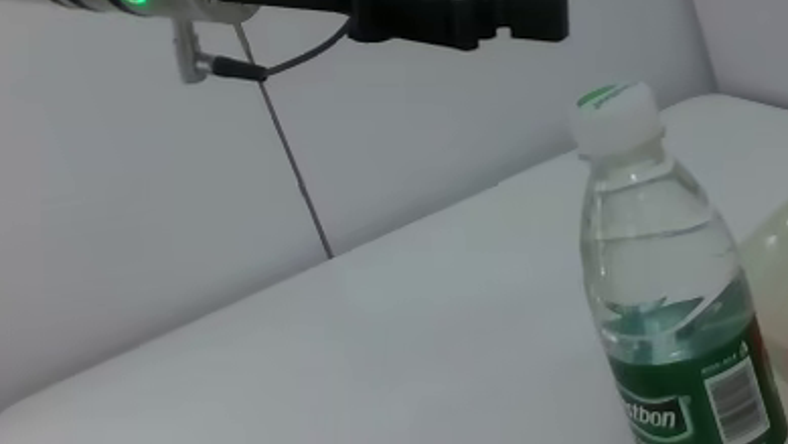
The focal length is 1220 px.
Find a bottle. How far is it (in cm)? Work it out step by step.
Pixel: (687, 355)
Edges: (599, 333), (748, 287)
Span in pixels = √((748 − 599)² + (333 − 287)²) = 156 px
Actual span ≈ 5.8 cm
Distance from the camera = focal length × actual span / span in pixels = 1220 × 5.8 / 156 = 45.4 cm
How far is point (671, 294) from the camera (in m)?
0.447
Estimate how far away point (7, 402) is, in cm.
87.0
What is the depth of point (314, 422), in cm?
68.2
